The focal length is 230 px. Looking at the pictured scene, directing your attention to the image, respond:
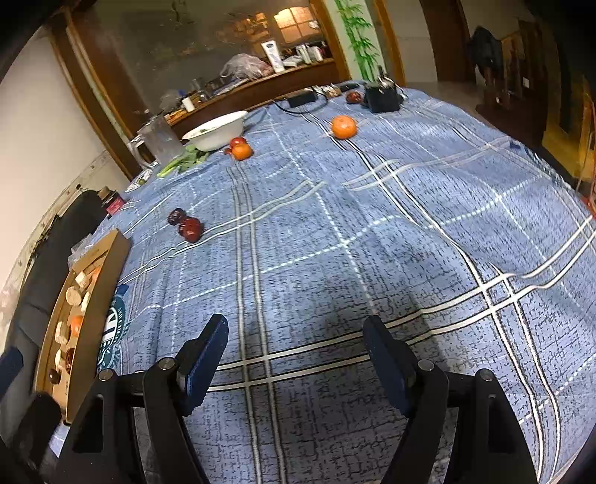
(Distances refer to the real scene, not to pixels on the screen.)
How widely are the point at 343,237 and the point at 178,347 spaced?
0.158 metres

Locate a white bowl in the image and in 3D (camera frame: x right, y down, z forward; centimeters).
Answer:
(218, 130), at (-15.0, -25.1, 38.7)

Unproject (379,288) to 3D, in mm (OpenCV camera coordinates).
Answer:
(54, 20, 136)

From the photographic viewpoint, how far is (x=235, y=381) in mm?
126

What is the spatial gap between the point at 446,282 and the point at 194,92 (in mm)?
1322

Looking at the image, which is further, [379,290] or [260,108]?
[260,108]

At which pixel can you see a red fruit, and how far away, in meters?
(238,142), 0.368 meters

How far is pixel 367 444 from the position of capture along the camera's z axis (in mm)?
80

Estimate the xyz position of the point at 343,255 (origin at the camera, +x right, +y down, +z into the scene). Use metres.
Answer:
(0.035, -0.001, 0.162)

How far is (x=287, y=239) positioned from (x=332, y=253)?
4.5 cm

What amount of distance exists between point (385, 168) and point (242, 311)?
0.184m

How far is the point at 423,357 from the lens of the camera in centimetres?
9.9

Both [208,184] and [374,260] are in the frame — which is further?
[208,184]

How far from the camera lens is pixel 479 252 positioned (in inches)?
4.76

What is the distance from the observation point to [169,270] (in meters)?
0.225

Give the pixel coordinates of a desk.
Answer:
(391, 231)

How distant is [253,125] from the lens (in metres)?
0.467

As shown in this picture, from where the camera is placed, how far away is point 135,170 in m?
1.260

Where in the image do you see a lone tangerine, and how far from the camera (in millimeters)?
[343,126], 268 millimeters

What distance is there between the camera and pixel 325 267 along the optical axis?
160mm
